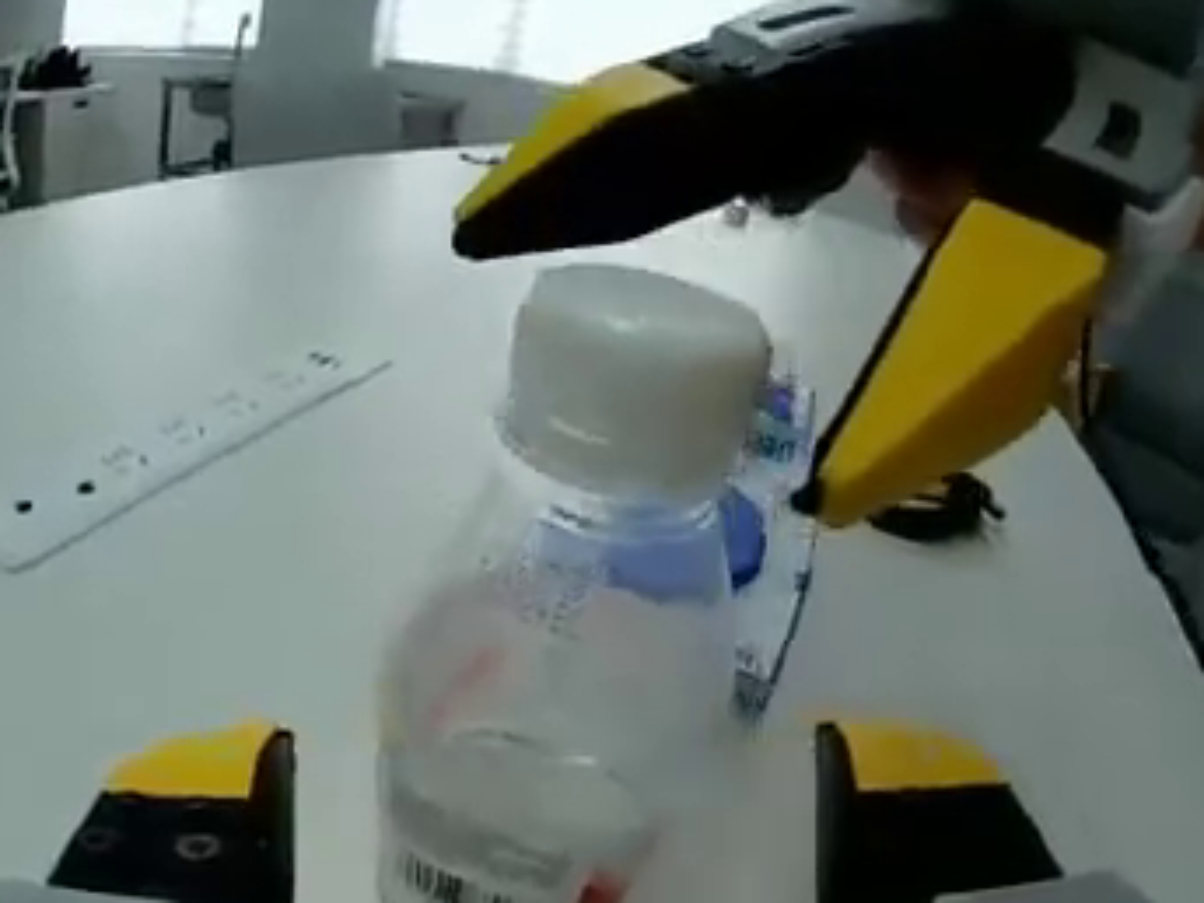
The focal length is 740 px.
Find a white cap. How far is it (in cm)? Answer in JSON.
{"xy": [642, 372], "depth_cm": 7.9}
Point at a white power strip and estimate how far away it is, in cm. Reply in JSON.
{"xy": [50, 505], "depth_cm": 27.6}
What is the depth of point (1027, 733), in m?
0.252
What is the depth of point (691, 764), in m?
0.102
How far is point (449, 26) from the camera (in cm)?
250.9
